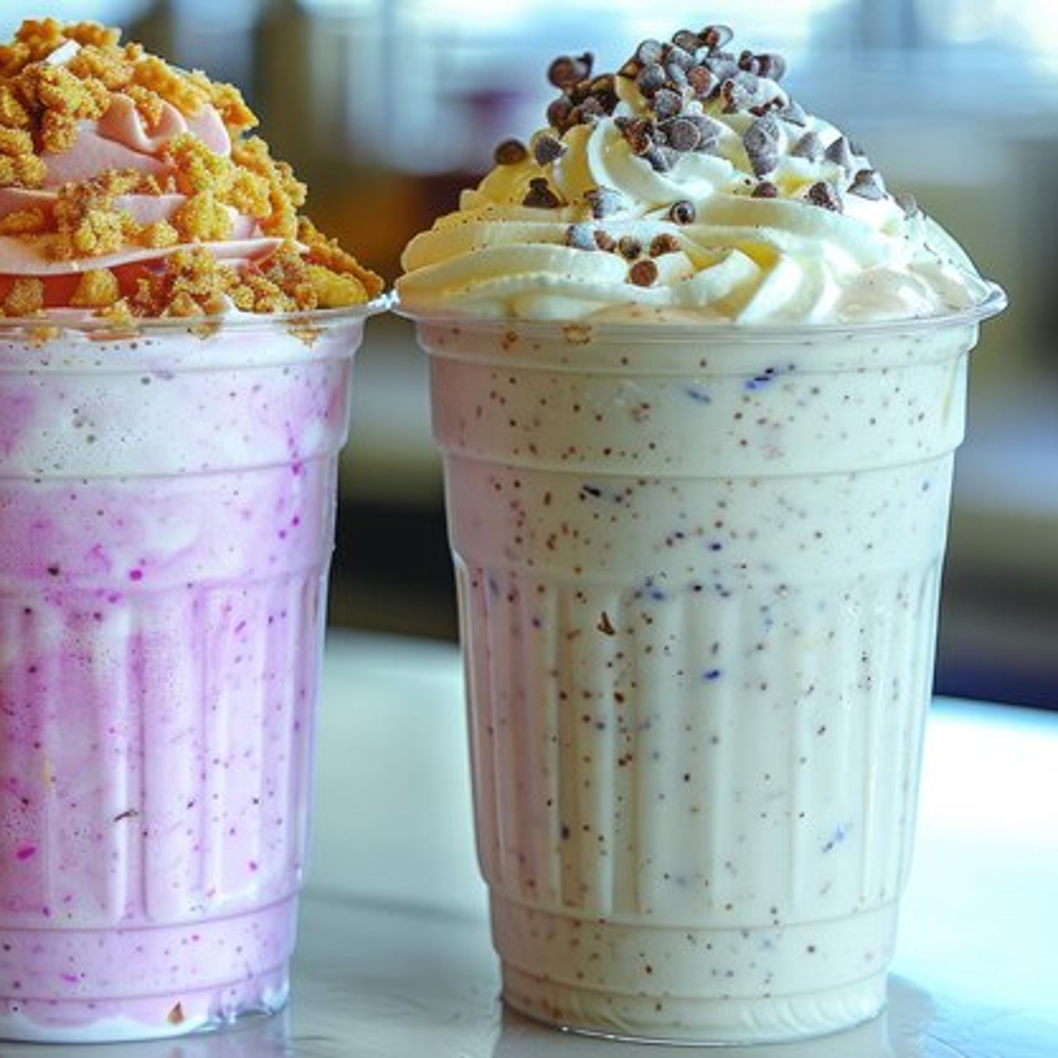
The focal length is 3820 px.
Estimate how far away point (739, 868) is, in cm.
62.2
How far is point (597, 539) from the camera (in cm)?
61.2
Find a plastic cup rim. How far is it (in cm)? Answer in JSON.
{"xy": [87, 320], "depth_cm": 60.2}
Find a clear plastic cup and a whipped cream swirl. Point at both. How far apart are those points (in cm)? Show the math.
Clear plastic cup: pixel (696, 655), depth ≈ 61.3 cm
Whipped cream swirl: pixel (686, 209), depth ≈ 61.5 cm
Difference in the image plane ≈ 7.2 cm
Depth difference = 61.5 - 61.3 = 0.2 cm
Straight-line distance = √(difference in the image plane² + depth difference²) = √(7.2² + 0.2²) = 7.2 cm
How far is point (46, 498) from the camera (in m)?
0.610
